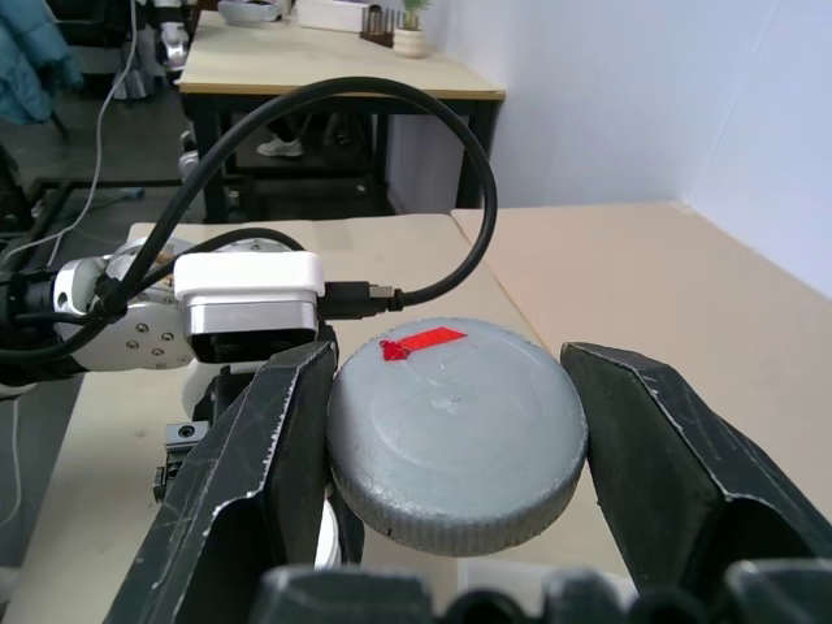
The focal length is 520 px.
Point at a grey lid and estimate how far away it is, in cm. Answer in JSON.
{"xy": [458, 441], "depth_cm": 8.3}
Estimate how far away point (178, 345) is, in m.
0.264
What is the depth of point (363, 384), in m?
0.093
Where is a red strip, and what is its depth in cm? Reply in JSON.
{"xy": [394, 350], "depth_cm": 10.0}
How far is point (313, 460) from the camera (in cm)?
7.8
